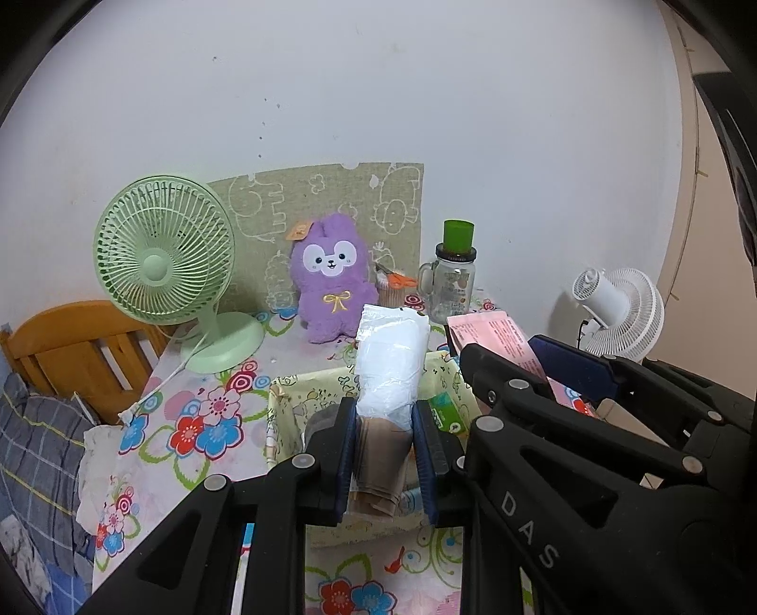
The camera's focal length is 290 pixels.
Which one is the better candidate to cover up the other by being placed over it, the green cup or the purple plush? -> the purple plush
In a depth visualization where nearer surfaces are drawn brighter, which would appear darker, the green fan or the white plastic-wrapped packet at pixel (391, 359)? -> the green fan
Suppose a hand passes sideways just in front of the lens, blocking the flat pink packet at pixel (492, 335) later than the green fan. From which side, right or left, did it enter? -> left
Would a sticker reading 'bigger of the pair' be misplaced if it went on the green cup rather than the purple plush? -> yes
Suppose a tracker confused the two and placed the green pack at the green fan's location. In the image, is its error toward the right or left? -> left
